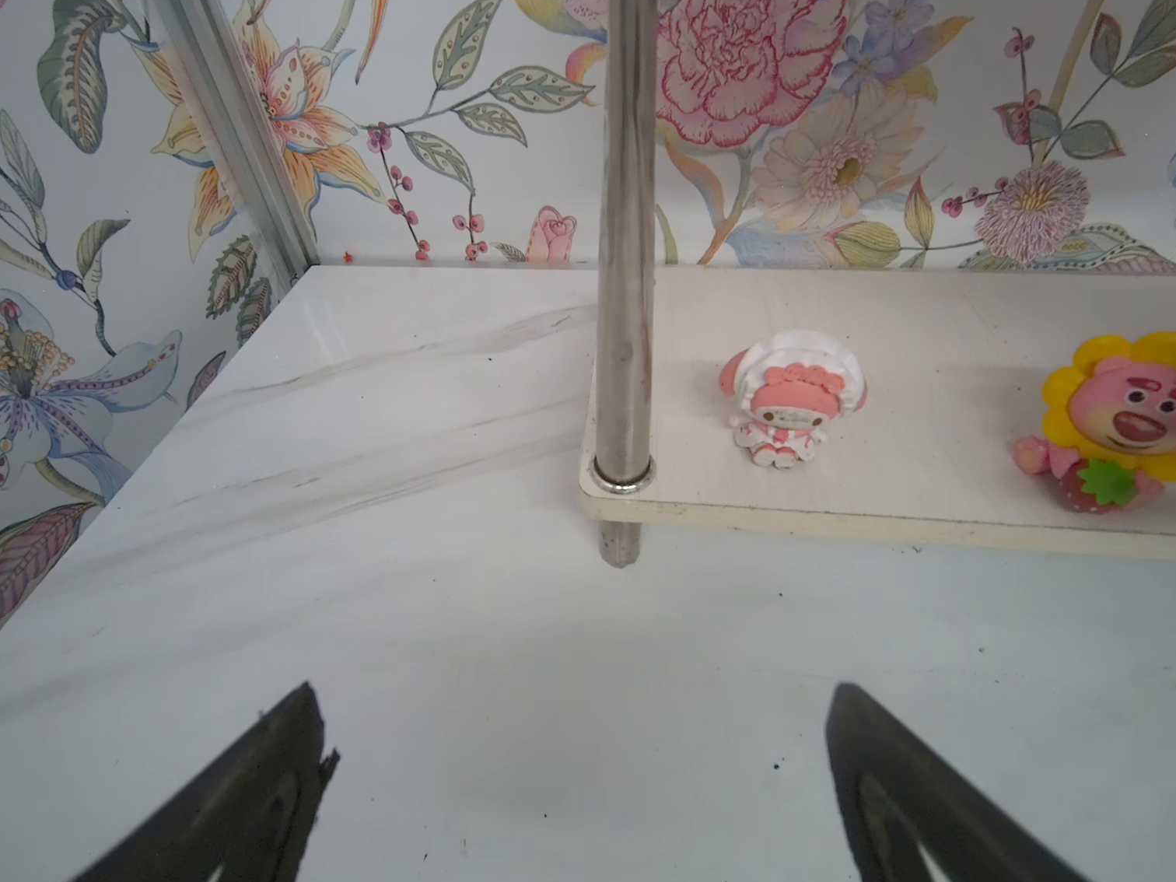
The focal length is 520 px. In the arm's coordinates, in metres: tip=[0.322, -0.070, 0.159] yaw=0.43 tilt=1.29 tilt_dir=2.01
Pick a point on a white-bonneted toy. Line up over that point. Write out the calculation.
White-bonneted toy: at (791, 406)
Going straight down, the gripper lands at: (588, 874)
Error right in the picture: about 0.087 m
Error up in the picture: about 0.126 m
Picture right, in the arm's axes = (cos(yaw), sin(yaw)) = (cos(0.43), sin(0.43)) = (0.909, 0.417)
Picture up, in the arm's axes = (-sin(yaw), cos(yaw)) = (-0.417, 0.909)
Move = error right * picture right + error up * picture up = 0.087 * (0.909, 0.417) + 0.126 * (-0.417, 0.909) = (0.027, 0.151) m
Goal = tip + move = (0.322, -0.070) + (0.027, 0.151) = (0.349, 0.081) m
Distance to move = sqrt(0.027^2 + 0.151^2) = 0.153 m
Lined up already (within 0.02 m)? 0.153 >= 0.02, so no
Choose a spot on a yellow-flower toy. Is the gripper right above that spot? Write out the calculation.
Yellow-flower toy: at (1131, 418)
Going straight down, the gripper lands at: (588, 874)
Error right in the picture: about 0.212 m
Error up in the picture: about 0.112 m
Picture right, in the arm's axes = (cos(yaw), sin(yaw)) = (cos(0.43), sin(0.43)) = (0.909, 0.417)
Picture up, in the arm's axes = (-sin(yaw), cos(yaw)) = (-0.417, 0.909)
Move = error right * picture right + error up * picture up = 0.212 * (0.909, 0.417) + 0.112 * (-0.417, 0.909) = (0.146, 0.190) m
Goal = tip + move = (0.322, -0.070) + (0.146, 0.190) = (0.468, 0.120) m
Distance to move = sqrt(0.146^2 + 0.190^2) = 0.240 m
Lined up (within 0.02 m)? 0.240 >= 0.02, so no
